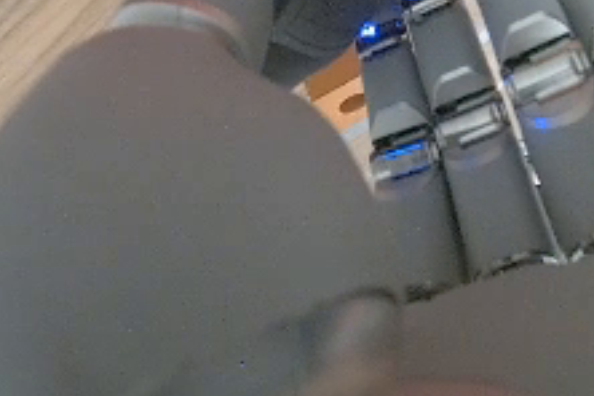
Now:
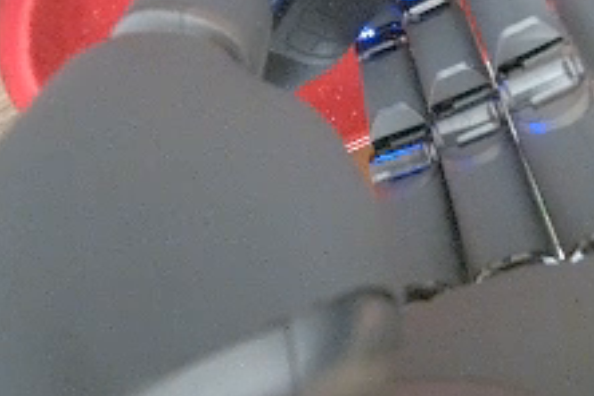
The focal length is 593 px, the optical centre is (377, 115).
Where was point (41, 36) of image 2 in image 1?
out of view
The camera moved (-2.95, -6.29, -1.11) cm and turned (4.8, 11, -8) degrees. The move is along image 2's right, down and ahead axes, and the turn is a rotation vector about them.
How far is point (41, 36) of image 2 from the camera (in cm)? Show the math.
Same point in image 1: out of view, so can't triangulate
Depth ~ 14.4 cm
